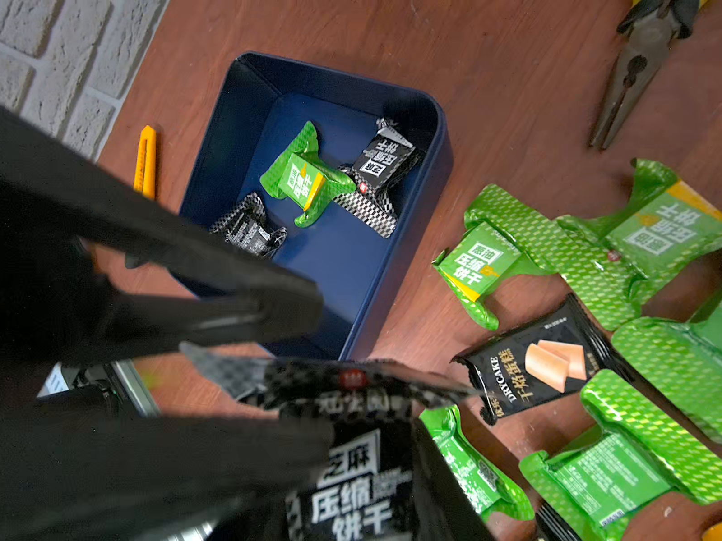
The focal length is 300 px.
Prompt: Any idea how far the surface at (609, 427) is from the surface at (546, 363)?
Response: 4.1 centimeters

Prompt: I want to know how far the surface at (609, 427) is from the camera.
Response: 17.0 centimeters

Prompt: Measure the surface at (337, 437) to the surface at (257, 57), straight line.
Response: 26.7 centimeters

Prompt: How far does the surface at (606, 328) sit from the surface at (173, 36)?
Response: 49.7 centimeters

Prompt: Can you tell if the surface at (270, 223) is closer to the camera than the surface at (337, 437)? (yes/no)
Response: No

